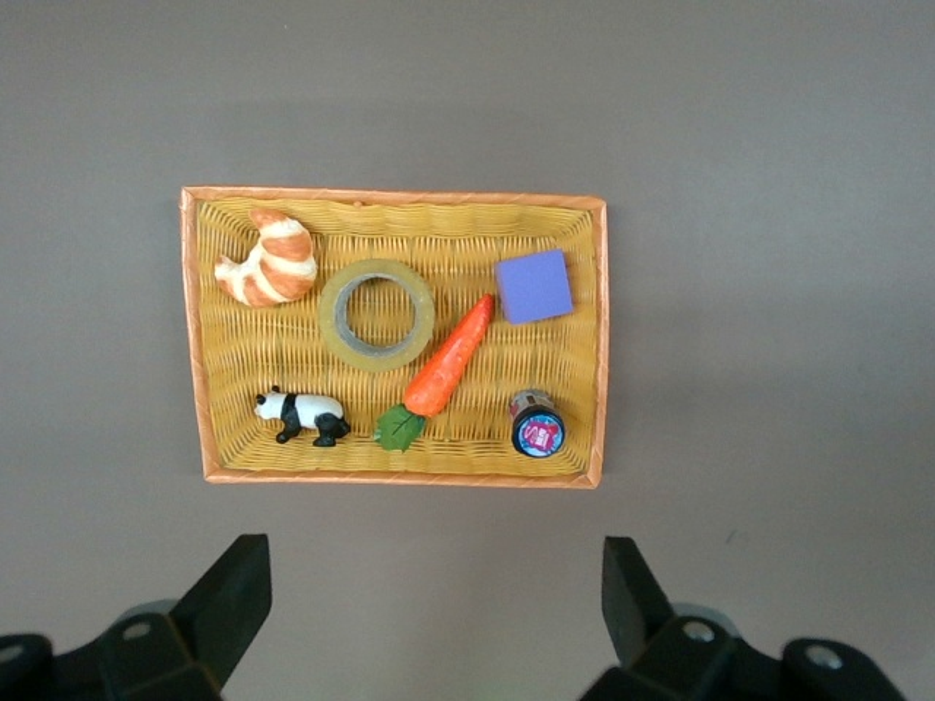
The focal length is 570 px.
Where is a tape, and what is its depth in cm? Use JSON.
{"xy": [377, 358], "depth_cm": 55.3}
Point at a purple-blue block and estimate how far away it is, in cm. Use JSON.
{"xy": [533, 285], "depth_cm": 53.1}
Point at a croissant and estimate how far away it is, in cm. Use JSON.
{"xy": [278, 273], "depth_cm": 53.8}
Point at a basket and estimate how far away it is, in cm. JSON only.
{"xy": [449, 237], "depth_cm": 58.4}
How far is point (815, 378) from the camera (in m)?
0.622
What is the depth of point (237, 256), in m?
0.571
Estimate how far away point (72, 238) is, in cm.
57.8
